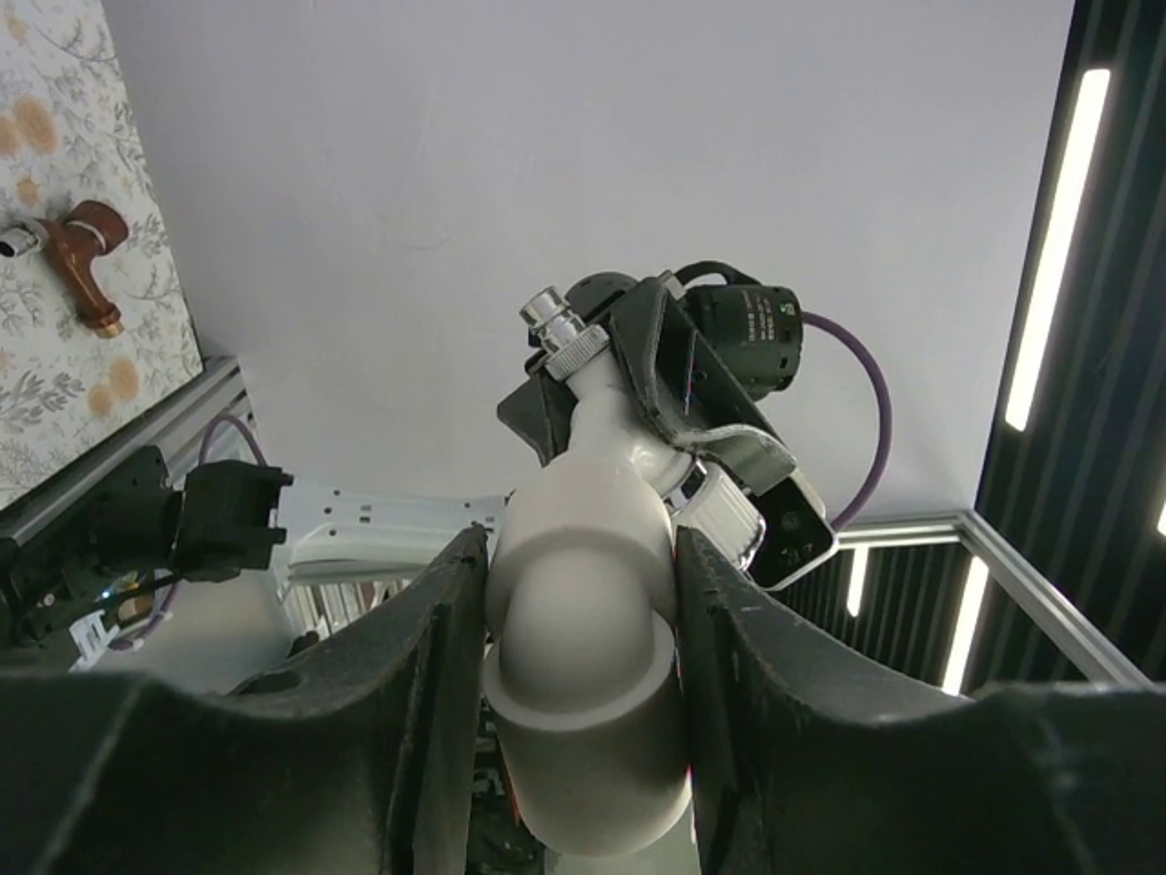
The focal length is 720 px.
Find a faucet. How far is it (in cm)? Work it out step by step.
Position in the image: (92, 232)
Edges: (62, 280), (117, 212)
Size in the image = sqrt((117 - 62)^2 + (280 - 212)^2) = 87 px
Physical size: about 6.9 cm
Depth = focal length * physical size / size in the image = 720 * 6.9 / 87 = 57.1 cm
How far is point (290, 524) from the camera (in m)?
0.550
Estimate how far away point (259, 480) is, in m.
0.551
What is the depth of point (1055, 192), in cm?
223.7
